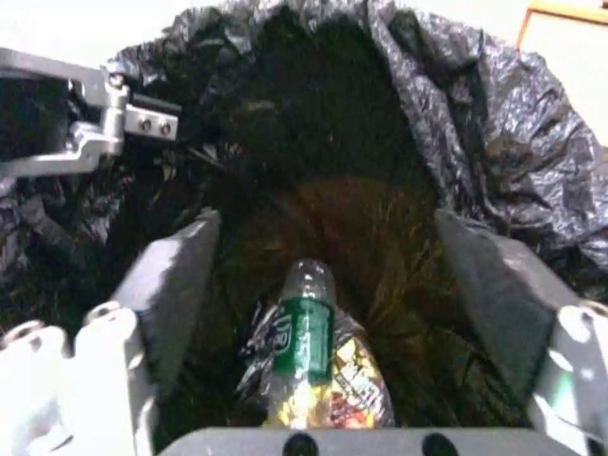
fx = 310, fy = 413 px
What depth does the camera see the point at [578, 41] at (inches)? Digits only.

24.0

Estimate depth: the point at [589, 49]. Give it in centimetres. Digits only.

59.6

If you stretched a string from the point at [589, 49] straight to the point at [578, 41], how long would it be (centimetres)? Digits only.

2.4

